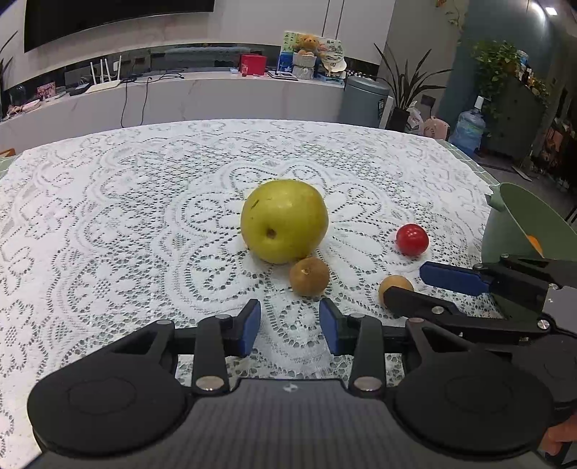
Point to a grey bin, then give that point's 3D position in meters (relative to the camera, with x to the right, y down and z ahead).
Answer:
(364, 101), at (0.398, -0.747, 1.270)

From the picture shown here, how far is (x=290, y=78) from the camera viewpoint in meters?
1.32

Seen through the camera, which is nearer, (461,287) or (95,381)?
(95,381)

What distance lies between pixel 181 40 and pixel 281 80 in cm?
64.8

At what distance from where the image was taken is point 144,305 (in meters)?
0.16

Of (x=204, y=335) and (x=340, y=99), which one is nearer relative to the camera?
(x=204, y=335)

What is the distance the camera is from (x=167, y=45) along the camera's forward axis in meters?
1.14

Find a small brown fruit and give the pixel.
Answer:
(309, 276)

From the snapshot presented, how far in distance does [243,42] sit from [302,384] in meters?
1.72

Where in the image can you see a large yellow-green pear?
(285,221)

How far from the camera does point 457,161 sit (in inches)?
18.89

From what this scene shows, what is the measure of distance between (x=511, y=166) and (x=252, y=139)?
3335 mm

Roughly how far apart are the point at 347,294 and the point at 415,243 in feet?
0.27

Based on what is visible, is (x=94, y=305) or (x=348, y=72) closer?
(x=94, y=305)

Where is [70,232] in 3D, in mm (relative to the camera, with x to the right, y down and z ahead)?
(-203, -8, 188)

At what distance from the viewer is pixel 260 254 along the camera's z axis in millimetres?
180

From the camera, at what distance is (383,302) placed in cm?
18.5

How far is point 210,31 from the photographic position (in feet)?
3.75

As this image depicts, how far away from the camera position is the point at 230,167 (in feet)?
0.98

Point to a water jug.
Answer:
(468, 132)

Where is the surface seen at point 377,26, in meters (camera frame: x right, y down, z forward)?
(0.600, -1.476, 1.340)

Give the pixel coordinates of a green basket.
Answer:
(519, 224)

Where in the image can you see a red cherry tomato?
(412,239)
